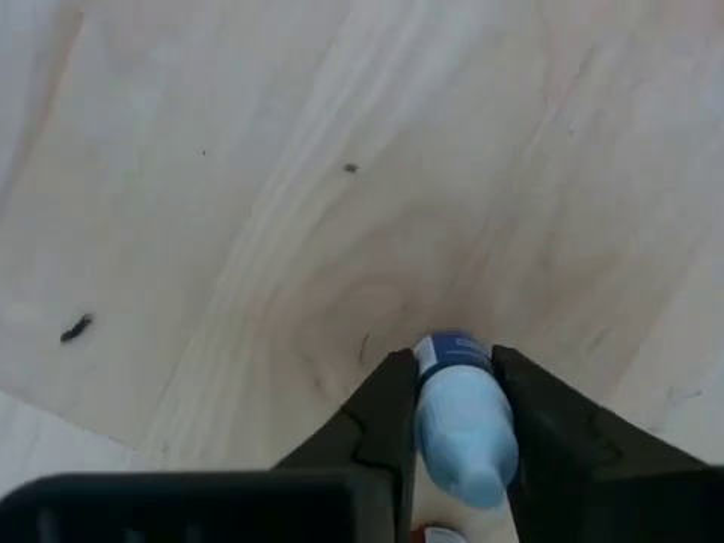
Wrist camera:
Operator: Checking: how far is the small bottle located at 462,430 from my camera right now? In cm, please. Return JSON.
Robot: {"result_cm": 7}
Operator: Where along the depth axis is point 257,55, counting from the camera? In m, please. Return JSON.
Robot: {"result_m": 0.10}
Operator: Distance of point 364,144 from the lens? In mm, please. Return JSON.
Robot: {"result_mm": 105}
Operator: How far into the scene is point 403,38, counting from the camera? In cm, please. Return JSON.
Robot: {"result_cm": 10}
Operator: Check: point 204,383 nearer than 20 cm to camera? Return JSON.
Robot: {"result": true}
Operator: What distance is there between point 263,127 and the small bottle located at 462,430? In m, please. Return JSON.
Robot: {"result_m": 0.07}
